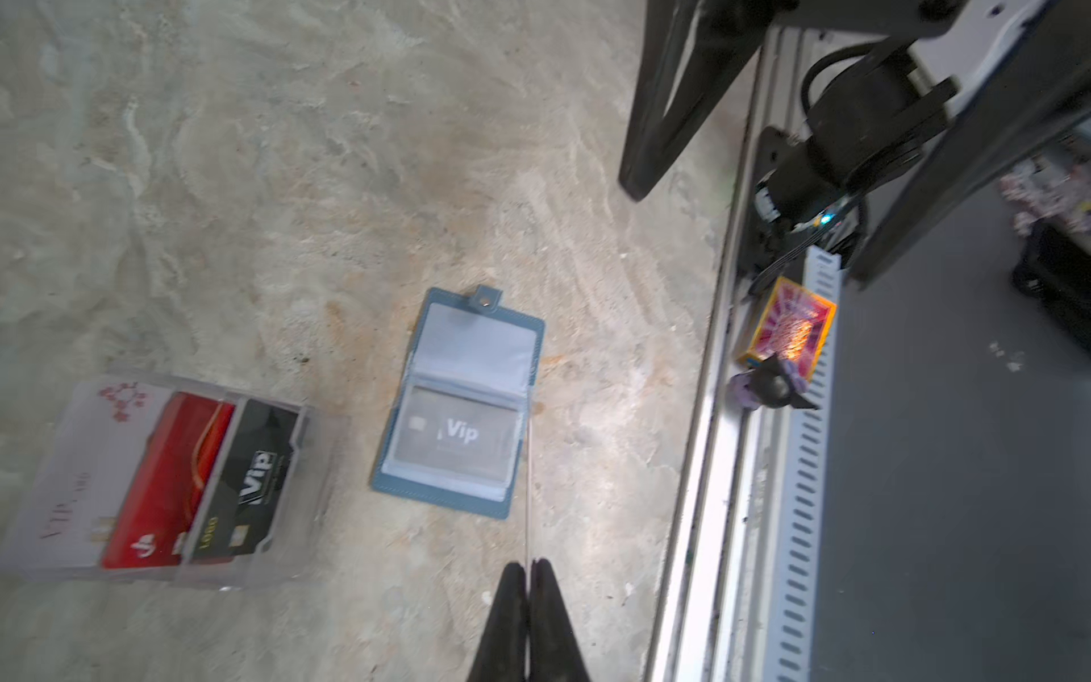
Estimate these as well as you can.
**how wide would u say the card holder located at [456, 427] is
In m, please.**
0.101 m

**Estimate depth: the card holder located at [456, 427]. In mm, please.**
295 mm

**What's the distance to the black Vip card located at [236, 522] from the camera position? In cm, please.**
23.1 cm

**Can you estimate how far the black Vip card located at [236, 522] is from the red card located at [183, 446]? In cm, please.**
5.2 cm

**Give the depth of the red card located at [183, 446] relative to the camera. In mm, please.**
220 mm

